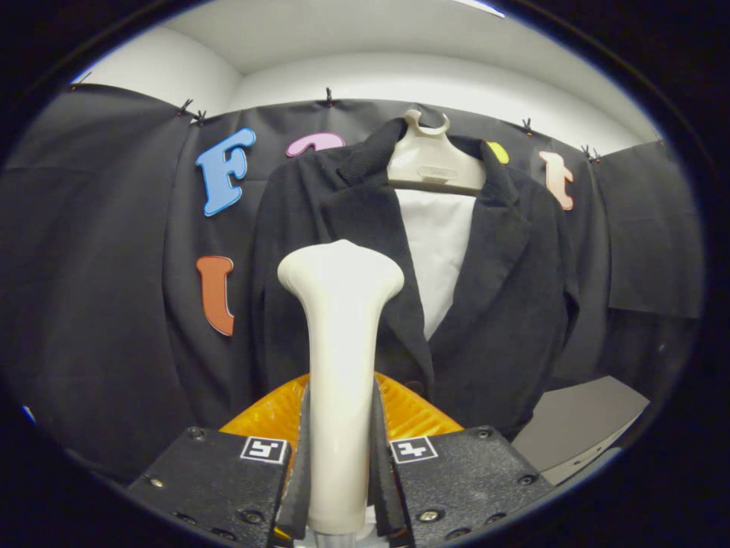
the black jacket at pixel (499, 304) vs the cream garment steamer at pixel (340, 358) farther: The black jacket
the white shirt at pixel (437, 250) range from camera: 9 inches
the spot at pixel (323, 165) vs the spot at pixel (359, 421) nearer camera: The spot at pixel (359, 421)
the spot at pixel (291, 116) depth value: 25 inches
